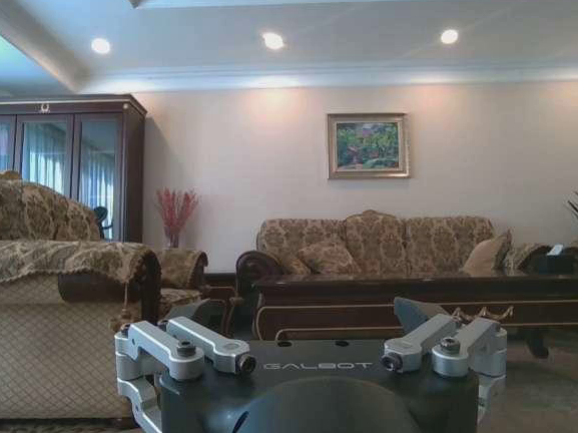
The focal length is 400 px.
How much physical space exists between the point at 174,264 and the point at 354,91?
248.3 cm

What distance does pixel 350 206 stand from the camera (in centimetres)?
360.7

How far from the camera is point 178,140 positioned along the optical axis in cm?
367.7

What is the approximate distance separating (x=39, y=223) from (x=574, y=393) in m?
2.359

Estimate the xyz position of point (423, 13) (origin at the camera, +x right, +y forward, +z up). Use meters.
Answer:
(1.016, 2.979, 1.536)

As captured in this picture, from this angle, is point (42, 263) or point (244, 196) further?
point (244, 196)

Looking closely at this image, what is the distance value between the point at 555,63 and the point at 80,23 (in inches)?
165.89

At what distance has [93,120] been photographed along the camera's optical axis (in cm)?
329.7

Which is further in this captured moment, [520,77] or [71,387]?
[520,77]

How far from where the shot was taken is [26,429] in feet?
4.359

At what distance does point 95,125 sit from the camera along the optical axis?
329.8 centimetres

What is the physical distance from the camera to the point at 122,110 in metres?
3.288

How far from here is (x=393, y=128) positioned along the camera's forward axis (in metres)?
3.673

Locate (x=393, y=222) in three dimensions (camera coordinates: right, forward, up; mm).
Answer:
(880, 3355, -48)

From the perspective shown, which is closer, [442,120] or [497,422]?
[497,422]

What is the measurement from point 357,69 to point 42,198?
2968 mm

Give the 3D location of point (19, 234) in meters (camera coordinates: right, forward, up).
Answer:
(-1.061, 1.527, -0.069)

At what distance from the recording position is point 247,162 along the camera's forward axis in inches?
143.92

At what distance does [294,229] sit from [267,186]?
21.57 inches

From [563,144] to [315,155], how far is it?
2.307 m

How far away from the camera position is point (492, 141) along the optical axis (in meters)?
3.667
